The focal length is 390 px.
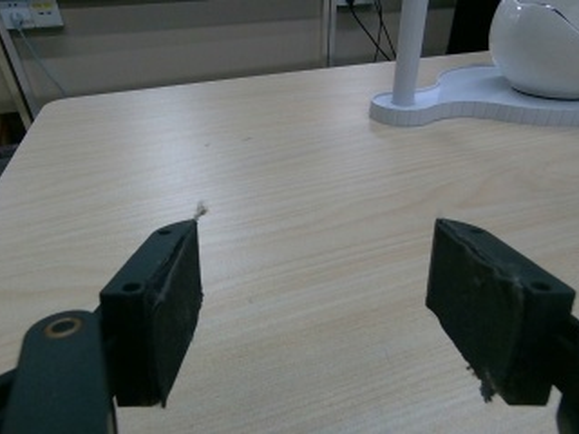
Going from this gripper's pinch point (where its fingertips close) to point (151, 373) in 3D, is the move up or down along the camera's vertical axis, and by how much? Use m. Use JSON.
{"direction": "down", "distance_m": 0.021}

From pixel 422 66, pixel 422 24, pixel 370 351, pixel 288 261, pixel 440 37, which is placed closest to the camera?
pixel 370 351

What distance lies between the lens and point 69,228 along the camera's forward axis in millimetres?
225

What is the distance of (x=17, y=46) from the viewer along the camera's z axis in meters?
1.316

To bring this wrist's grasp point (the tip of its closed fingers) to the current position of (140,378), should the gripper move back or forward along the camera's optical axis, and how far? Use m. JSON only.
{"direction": "back", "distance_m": 0.043}

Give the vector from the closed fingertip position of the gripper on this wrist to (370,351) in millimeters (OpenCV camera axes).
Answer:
(23, 45, 40)

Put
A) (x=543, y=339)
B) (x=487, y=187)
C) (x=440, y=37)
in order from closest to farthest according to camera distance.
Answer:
(x=543, y=339), (x=487, y=187), (x=440, y=37)

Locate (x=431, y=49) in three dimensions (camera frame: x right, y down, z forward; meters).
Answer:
(0.559, -0.659, 1.547)

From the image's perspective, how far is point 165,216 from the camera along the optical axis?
23.4 cm

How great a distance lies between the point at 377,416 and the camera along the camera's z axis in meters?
0.132

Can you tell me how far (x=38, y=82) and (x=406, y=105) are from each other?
1.496 m

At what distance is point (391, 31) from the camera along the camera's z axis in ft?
5.327

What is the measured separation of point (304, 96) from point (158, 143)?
178mm

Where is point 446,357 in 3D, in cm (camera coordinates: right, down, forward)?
(6.0, 5.4, 15.1)

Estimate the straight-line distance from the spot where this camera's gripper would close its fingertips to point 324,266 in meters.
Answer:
0.084

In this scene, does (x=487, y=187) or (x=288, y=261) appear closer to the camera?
(x=288, y=261)

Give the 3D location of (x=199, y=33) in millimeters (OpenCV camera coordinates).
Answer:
(-332, -679, 1443)

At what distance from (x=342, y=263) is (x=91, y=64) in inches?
60.37

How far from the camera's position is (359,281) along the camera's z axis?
18.6 centimetres

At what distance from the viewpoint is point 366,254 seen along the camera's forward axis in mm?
203

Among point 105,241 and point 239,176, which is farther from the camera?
point 239,176

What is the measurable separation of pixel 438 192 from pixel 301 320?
0.140 meters

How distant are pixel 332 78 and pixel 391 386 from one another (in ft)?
1.389

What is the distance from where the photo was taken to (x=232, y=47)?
1.500 m

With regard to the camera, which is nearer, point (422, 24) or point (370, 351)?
point (370, 351)

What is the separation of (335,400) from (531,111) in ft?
1.074

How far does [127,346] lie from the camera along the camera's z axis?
0.069 m
